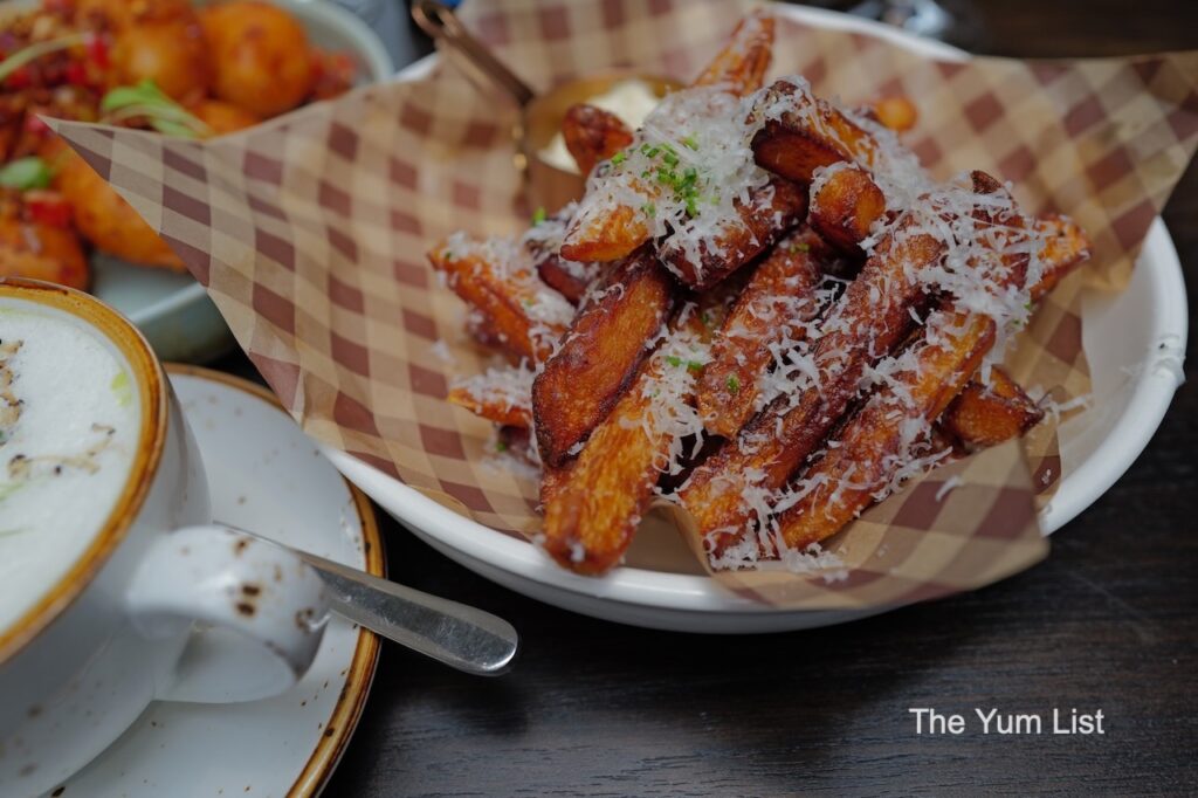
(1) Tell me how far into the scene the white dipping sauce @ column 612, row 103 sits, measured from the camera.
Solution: Estimated at 39.4cm.
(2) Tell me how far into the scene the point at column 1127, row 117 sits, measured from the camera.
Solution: Estimated at 33.5cm.
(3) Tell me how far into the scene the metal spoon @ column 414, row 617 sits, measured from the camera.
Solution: Estimated at 26.4cm.
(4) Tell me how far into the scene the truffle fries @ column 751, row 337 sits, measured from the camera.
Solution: Estimated at 26.2cm.
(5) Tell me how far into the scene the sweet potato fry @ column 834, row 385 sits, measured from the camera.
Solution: Estimated at 25.4cm.
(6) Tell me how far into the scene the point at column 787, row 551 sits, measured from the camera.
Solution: Estimated at 25.3cm.
